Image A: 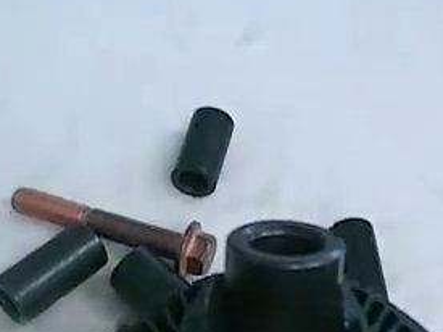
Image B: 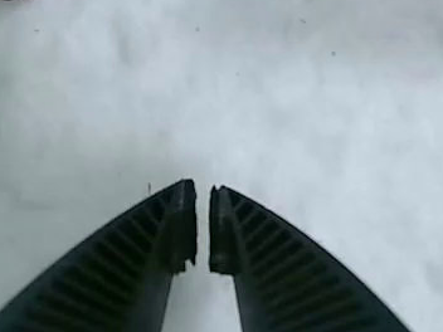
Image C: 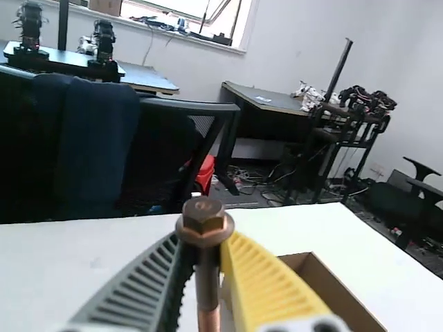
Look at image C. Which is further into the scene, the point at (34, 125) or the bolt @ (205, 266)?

the point at (34, 125)

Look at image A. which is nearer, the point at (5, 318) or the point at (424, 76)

the point at (5, 318)

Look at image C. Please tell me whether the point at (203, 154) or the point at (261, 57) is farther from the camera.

the point at (261, 57)

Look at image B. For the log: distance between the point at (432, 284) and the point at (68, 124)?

about 98 mm

